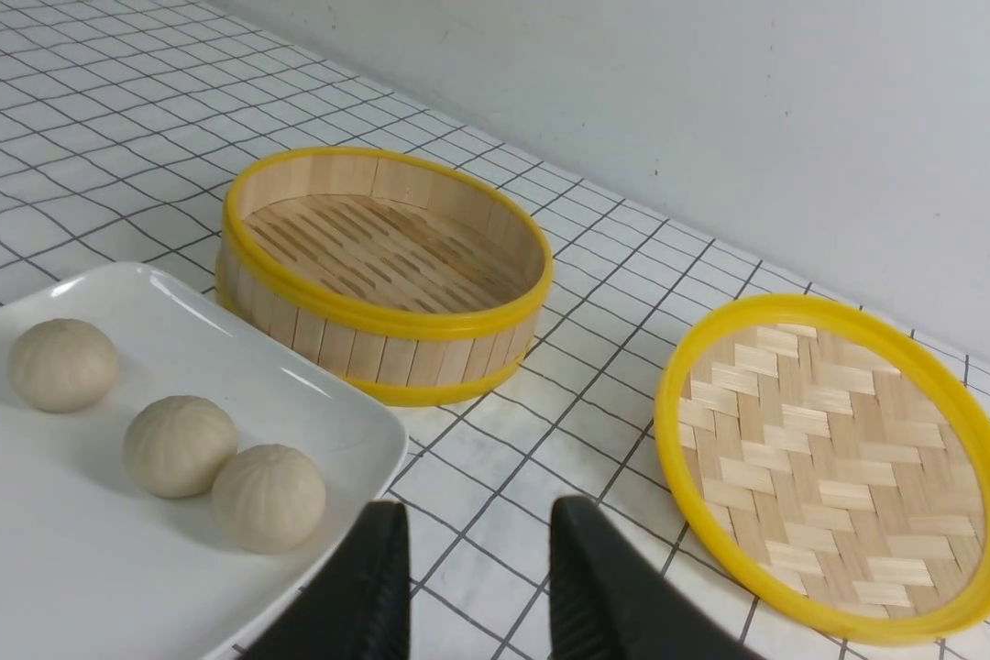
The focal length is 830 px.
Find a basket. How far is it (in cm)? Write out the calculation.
Location: (384, 267)
Edges: (236, 180), (527, 347)
Size in pixels = √((527 - 236)² + (347 - 180)²) = 336 px
True size ≈ 22.3 cm
Depth = focal length × true size / size in pixels = 830 × 22.3 / 336 = 55.1 cm
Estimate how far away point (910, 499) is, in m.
0.48
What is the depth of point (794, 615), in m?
0.43
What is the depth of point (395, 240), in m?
0.61
